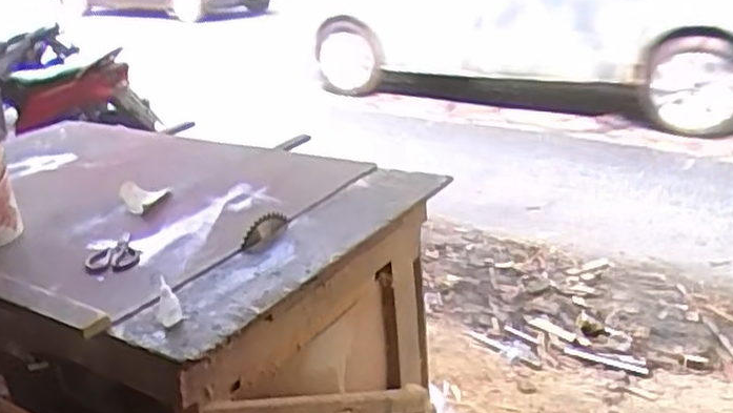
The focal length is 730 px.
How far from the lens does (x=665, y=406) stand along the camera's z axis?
232.7 cm

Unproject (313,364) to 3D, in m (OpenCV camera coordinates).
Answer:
(-0.108, 0.324, 1.506)

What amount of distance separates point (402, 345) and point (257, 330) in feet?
2.447

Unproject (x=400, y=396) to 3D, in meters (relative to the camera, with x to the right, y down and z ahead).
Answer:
(0.083, 0.471, 1.812)

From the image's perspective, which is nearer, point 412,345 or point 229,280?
point 229,280

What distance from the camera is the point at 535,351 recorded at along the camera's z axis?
2748 mm

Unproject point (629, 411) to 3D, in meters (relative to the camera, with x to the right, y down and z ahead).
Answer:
(0.813, 0.635, 2.271)

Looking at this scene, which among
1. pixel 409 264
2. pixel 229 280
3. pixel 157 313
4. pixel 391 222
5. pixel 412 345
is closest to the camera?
pixel 157 313

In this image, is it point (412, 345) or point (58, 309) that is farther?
point (412, 345)

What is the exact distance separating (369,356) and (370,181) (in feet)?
1.430

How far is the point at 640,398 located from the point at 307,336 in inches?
56.73

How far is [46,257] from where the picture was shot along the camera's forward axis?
1.592m

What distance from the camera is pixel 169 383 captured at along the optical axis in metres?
1.153

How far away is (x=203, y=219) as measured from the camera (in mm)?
1626

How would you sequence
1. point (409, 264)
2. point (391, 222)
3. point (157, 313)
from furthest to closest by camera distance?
point (409, 264)
point (391, 222)
point (157, 313)

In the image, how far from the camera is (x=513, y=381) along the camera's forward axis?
2497mm

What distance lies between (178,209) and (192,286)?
0.410 metres

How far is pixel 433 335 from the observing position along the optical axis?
2.868 metres

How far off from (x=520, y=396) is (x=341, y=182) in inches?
42.39

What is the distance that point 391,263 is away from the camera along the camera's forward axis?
1.683 meters

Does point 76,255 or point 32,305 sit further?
point 76,255

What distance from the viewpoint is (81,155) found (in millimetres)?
2254

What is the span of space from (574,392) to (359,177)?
3.890 feet
